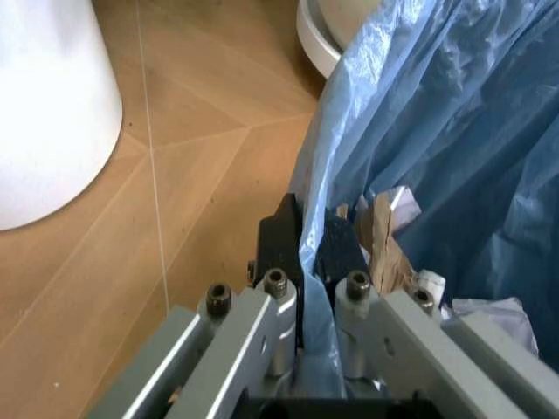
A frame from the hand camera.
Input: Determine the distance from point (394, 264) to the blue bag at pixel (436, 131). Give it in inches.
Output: 3 in.
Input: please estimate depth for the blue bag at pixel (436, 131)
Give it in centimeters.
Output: 18 cm.
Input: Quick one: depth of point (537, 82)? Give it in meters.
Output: 0.16 m.
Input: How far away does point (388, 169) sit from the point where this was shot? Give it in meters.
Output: 0.21 m.
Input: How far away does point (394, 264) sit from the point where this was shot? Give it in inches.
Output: 8 in.
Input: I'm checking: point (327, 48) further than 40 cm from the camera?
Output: Yes.
